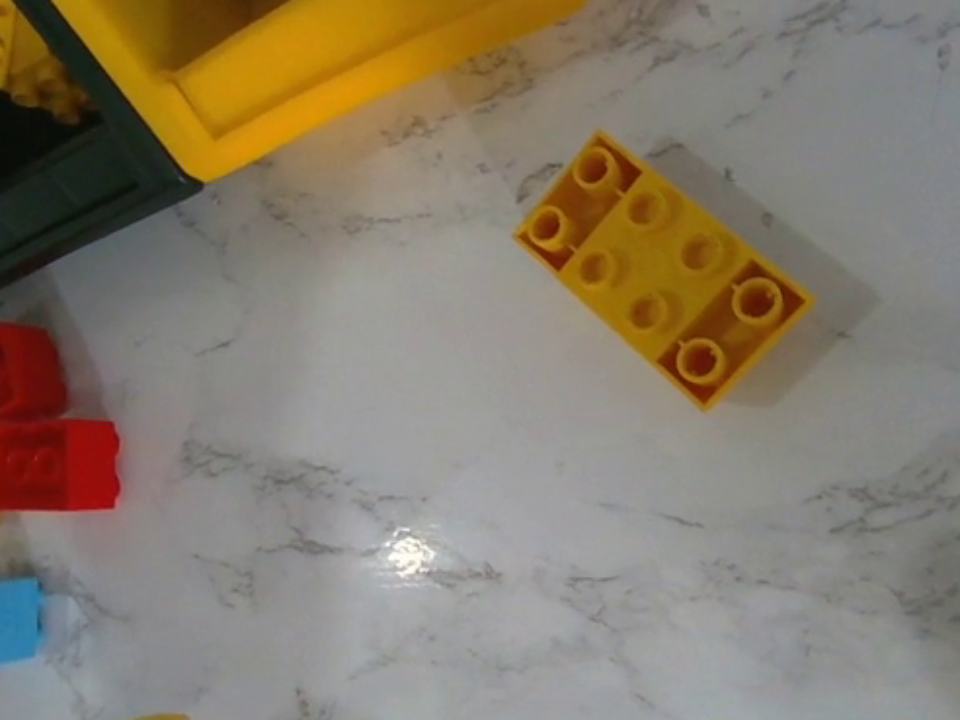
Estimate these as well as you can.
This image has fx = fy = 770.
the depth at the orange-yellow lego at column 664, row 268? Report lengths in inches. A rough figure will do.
7 inches

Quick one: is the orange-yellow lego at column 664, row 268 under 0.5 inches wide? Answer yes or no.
No

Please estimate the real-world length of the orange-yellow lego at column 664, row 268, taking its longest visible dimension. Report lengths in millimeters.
62 millimeters

